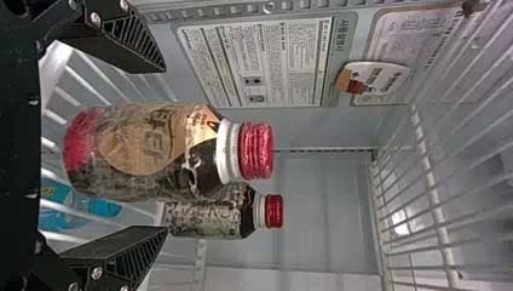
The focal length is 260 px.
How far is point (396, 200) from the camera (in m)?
0.347
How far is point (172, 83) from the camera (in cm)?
30.8
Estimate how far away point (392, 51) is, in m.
0.248
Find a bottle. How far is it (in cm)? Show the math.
Position in the image: (161, 150)
Opposite edges: (63, 153), (271, 149)
Span in the image = sqrt((271 - 63)**2 + (153 - 149)**2) = 208 px
True span ~ 12.6 cm
Distance from the camera = focal length * true span / span in the image = 260 * 12.6 / 208 = 15.8 cm
